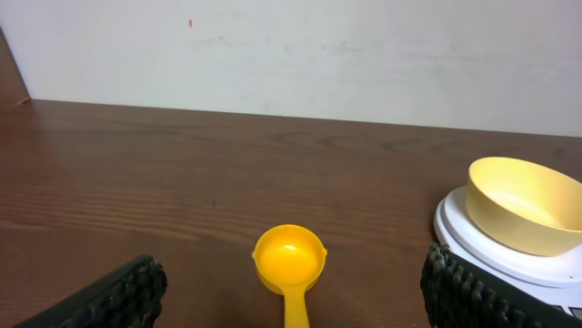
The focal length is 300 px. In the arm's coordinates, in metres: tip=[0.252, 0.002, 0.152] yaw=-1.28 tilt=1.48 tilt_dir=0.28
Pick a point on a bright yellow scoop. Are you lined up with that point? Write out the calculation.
Bright yellow scoop: pixel (289, 253)
Where the gripper would land if lowered vertically: below the picture
Error right in the picture: about 0.009 m
Error up in the picture: about 0.134 m
Picture right, in the arm's axes = (cos(yaw), sin(yaw)) = (cos(-1.28), sin(-1.28)) = (0.287, -0.958)
Picture up, in the arm's axes = (-sin(yaw), cos(yaw)) = (0.958, 0.287)
Move = error right * picture right + error up * picture up = 0.009 * (0.287, -0.958) + 0.134 * (0.958, 0.287) = (0.131, 0.030) m
Target = tip + move = (0.252, 0.002) + (0.131, 0.030) = (0.383, 0.032) m
Distance to move = sqrt(0.131^2 + 0.030^2) = 0.134 m
Lined up (within 0.02 m)? 0.134 >= 0.02, so no
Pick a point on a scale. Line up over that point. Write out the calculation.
Scale: pixel (546, 276)
Where the gripper would land if lowered vertically: below the picture
Error right in the picture: about 0.235 m
Error up in the picture: about 0.106 m
Picture right, in the arm's axes = (cos(yaw), sin(yaw)) = (cos(-1.28), sin(-1.28)) = (0.287, -0.958)
Picture up, in the arm's axes = (-sin(yaw), cos(yaw)) = (0.958, 0.287)
Move = error right * picture right + error up * picture up = 0.235 * (0.287, -0.958) + 0.106 * (0.958, 0.287) = (0.169, -0.195) m
Target = tip + move = (0.252, 0.002) + (0.169, -0.195) = (0.421, -0.193) m
Distance to move = sqrt(0.169^2 + (-0.195)^2) = 0.258 m
Lined up already (within 0.02 m)? 0.258 >= 0.02, so no
